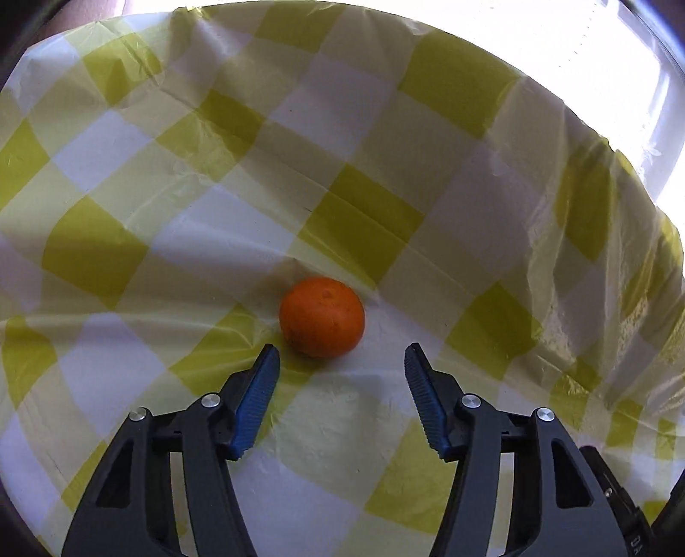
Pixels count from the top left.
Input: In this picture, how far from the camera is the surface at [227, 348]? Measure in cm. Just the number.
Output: 12.2
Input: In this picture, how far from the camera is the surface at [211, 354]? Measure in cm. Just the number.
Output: 11.7
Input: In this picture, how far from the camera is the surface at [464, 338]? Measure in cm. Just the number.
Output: 15.9
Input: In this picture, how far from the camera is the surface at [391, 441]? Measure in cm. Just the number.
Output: 11.5
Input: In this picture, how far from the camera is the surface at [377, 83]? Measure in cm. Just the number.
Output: 11.6
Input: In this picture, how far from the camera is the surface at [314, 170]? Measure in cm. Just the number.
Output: 14.3
